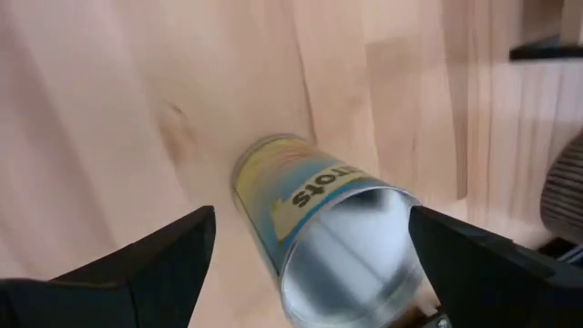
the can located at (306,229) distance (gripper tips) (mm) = 7
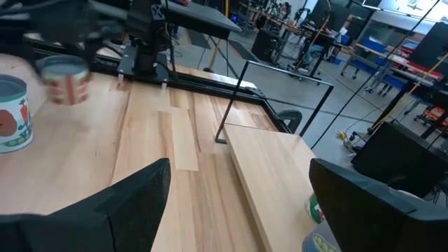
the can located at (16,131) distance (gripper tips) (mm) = 351
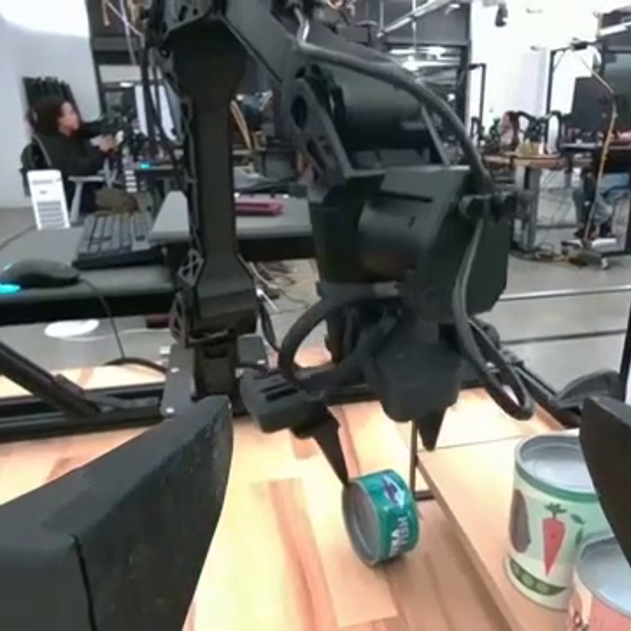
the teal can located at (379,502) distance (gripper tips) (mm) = 322
